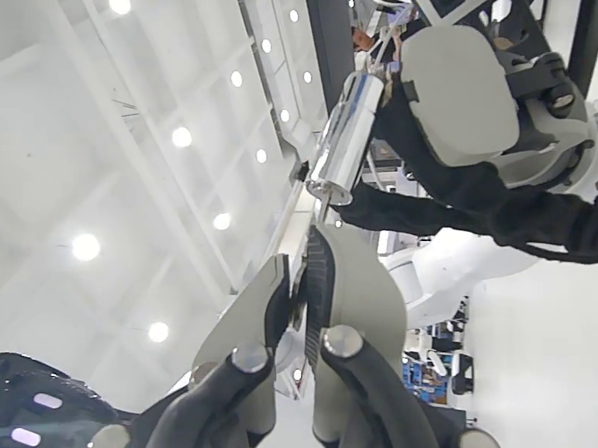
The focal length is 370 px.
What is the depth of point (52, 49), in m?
2.51
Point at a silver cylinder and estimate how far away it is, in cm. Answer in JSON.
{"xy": [345, 139], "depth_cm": 12.7}
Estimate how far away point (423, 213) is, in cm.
20.0
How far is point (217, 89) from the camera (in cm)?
422.8
